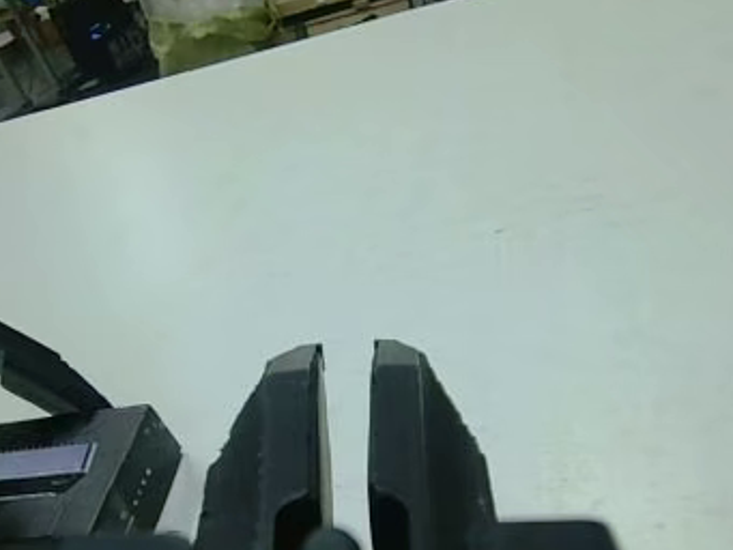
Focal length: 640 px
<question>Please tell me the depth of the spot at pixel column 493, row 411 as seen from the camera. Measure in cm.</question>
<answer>approx. 20.9 centimetres</answer>
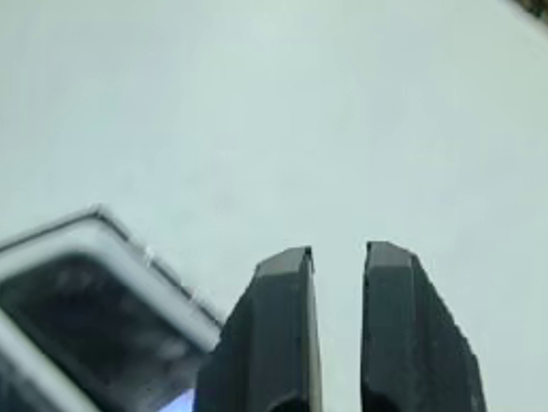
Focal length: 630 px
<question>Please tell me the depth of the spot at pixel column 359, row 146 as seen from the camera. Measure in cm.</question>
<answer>approx. 30.2 centimetres</answer>
